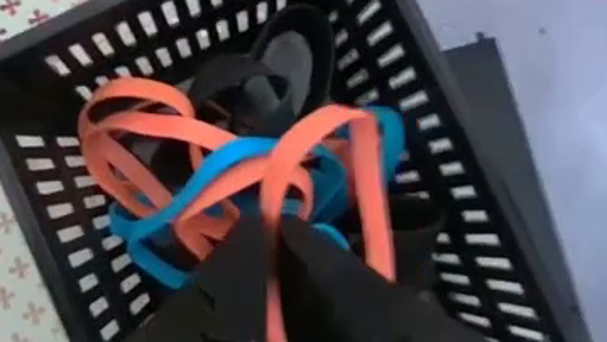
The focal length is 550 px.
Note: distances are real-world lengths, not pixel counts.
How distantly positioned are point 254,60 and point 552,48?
130.0 cm

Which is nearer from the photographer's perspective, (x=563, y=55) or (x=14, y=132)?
(x=14, y=132)

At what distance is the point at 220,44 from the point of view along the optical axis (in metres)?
0.171

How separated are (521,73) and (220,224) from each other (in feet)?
4.171

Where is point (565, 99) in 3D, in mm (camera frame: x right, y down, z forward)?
(574, -162, 1304)

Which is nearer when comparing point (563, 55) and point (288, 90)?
point (288, 90)

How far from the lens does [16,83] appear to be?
134mm

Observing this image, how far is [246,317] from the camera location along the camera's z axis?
0.216 ft

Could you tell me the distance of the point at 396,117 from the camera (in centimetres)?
15.8

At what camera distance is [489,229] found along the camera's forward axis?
15.4cm

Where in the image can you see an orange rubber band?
[267,209]

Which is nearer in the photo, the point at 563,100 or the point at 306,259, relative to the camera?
the point at 306,259

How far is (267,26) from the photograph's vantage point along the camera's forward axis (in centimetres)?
16.0

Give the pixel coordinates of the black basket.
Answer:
(51, 121)

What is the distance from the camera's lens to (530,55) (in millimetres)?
1295

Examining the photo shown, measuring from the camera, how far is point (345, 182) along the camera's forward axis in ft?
0.488

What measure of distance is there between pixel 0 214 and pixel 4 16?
69 millimetres

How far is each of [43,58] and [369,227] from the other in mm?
94

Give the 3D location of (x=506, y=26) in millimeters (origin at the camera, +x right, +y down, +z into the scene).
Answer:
(448, -326, 1289)
